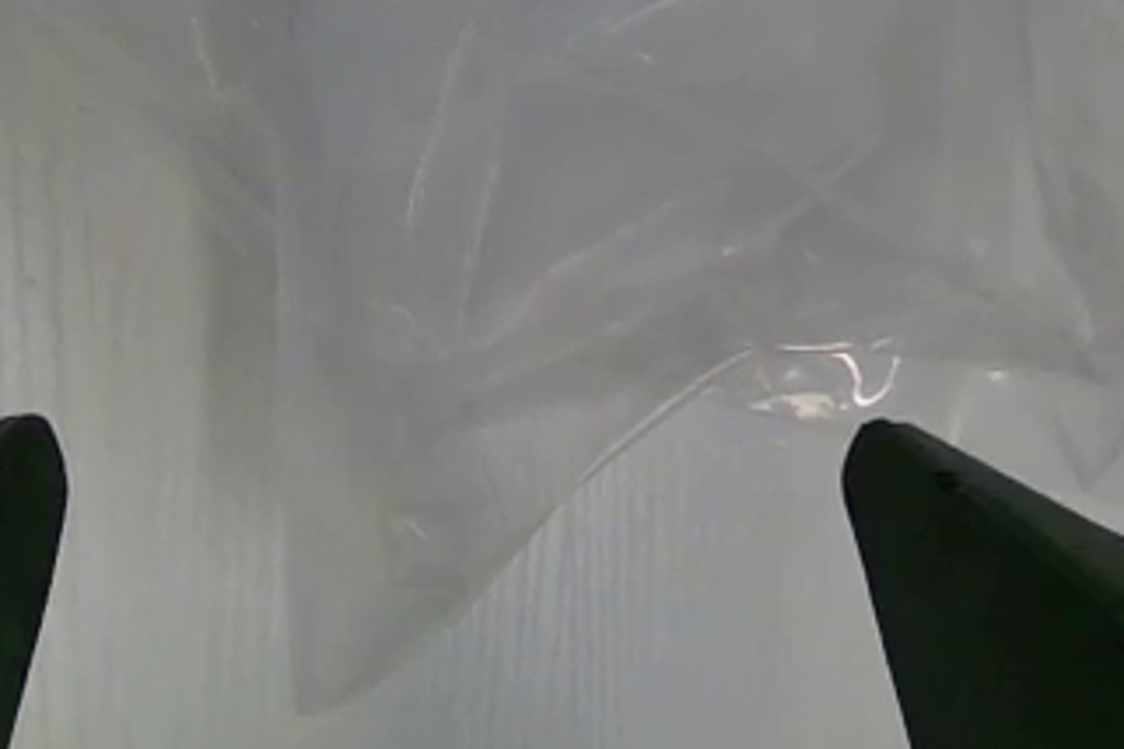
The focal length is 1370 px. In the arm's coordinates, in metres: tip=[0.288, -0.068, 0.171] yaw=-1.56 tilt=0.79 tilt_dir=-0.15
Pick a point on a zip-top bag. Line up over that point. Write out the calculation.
Zip-top bag: at (583, 61)
Spot straight below the gripper: (353, 303)
Gap right in the image ≈ 0.052 m
Gap up in the image ≈ 0.055 m
Image right, in the arm's axes = (cos(yaw), sin(yaw)) = (cos(-1.56), sin(-1.56)) = (0.011, -1.000)
Image up, in the arm's axes = (-sin(yaw), cos(yaw)) = (1.000, 0.011)
Move = gap right × image right + gap up × image up = 0.052 × (0.011, -1.000) + 0.055 × (1.000, 0.011) = (0.056, -0.051) m
Goal = tip + move = (0.288, -0.068) + (0.056, -0.051) = (0.344, -0.119) m
Distance to move = √(0.056² + (-0.051)²) = 0.076 m
Already lined up (within 0.02 m)? 0.076 ≥ 0.02, so no
